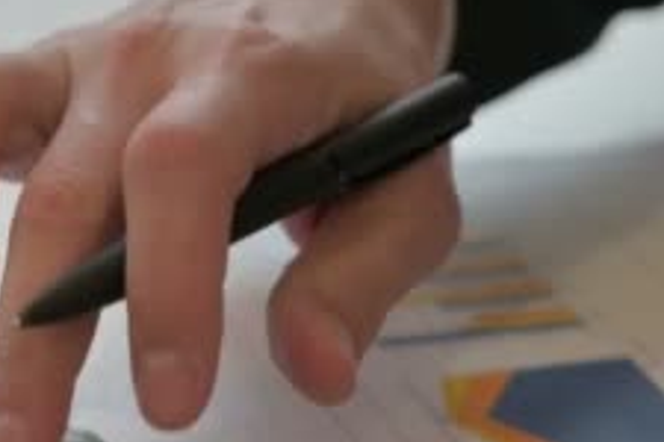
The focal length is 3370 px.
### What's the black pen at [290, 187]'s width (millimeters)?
11 millimetres

